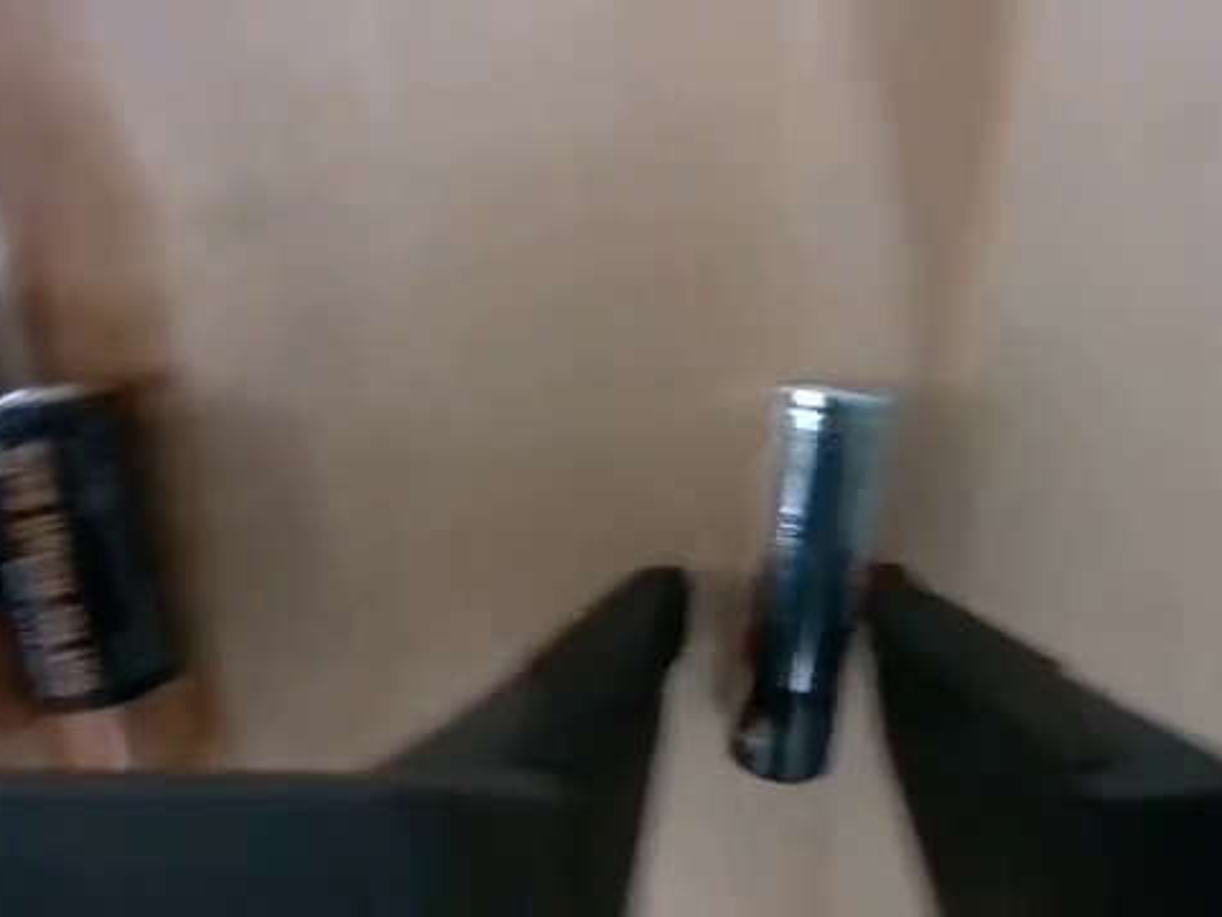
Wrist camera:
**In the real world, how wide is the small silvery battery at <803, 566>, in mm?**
12 millimeters.

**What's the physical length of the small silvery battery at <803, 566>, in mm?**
45 millimeters.

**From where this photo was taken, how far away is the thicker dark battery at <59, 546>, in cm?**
8.2 centimeters.

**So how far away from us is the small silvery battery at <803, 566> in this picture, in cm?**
9.0 centimeters.

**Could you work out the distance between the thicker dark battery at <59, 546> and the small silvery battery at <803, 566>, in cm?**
7.6 centimeters.

